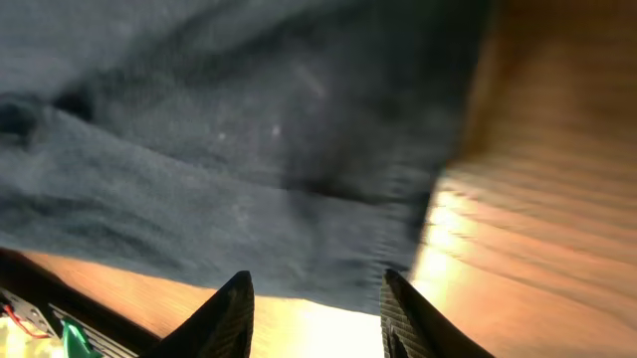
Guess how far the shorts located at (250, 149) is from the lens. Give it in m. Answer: 0.137 meters.
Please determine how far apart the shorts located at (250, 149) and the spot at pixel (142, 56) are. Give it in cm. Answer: 6.1 centimeters.
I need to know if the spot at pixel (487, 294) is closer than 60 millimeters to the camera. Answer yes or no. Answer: No.
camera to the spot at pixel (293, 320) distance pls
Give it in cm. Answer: 19.2 centimeters.
